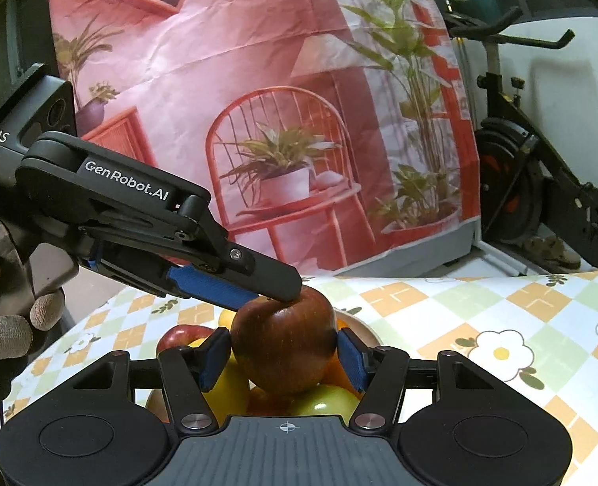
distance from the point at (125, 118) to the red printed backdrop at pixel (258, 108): 37.0 cm
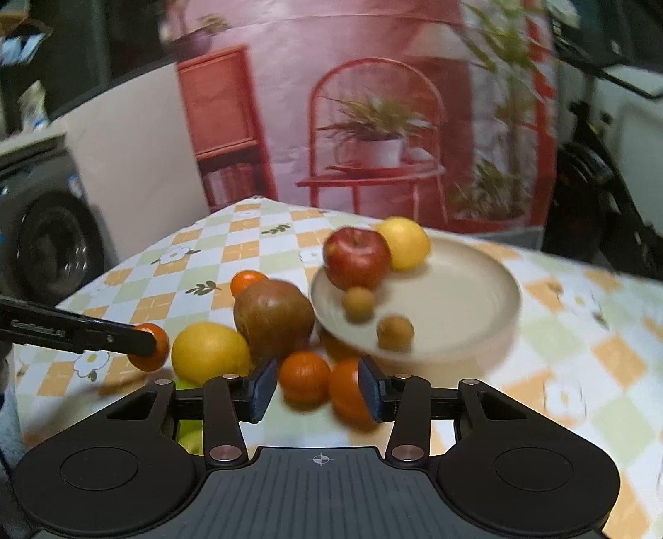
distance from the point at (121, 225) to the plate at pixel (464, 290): 138.0 cm
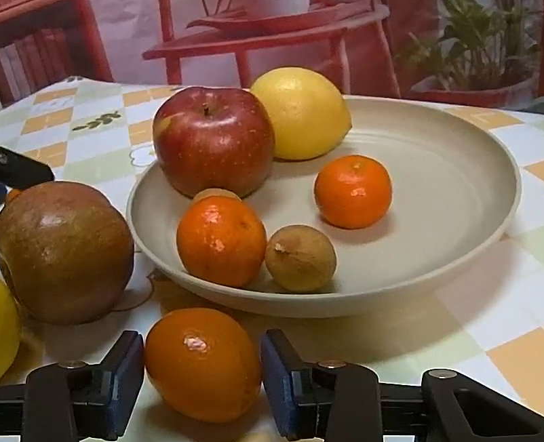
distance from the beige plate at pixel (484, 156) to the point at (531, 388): 13.7 cm
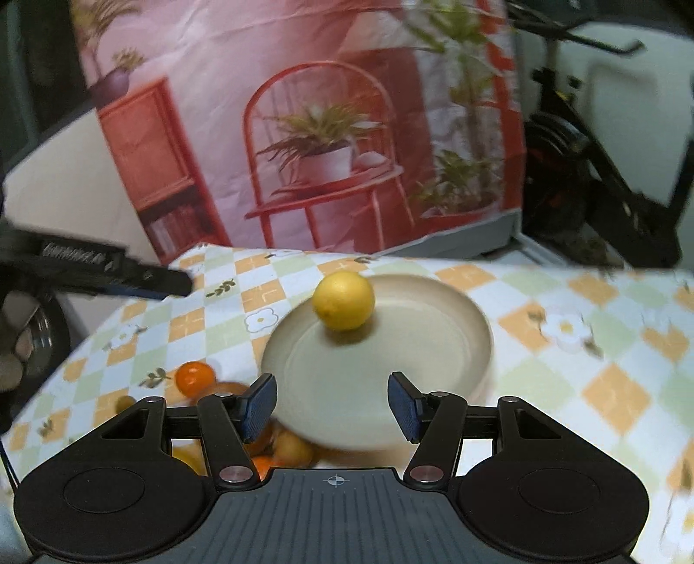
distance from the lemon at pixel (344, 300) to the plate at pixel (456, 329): 10.4 cm
